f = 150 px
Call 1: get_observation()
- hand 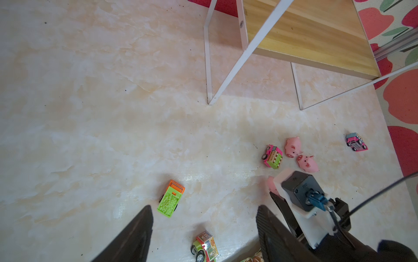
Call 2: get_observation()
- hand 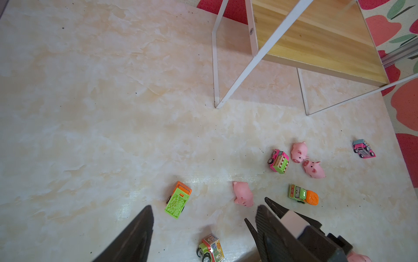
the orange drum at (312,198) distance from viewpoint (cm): 31.0
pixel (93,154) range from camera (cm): 24.5
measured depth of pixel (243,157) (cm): 32.7
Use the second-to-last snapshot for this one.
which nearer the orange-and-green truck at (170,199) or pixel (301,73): orange-and-green truck at (170,199)
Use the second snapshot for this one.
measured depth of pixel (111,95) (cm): 27.7
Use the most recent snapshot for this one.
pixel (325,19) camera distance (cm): 26.4
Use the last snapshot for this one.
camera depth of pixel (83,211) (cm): 22.3
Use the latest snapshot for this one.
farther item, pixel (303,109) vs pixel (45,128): pixel (303,109)
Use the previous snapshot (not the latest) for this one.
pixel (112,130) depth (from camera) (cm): 25.9
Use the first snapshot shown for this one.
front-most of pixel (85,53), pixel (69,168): pixel (69,168)
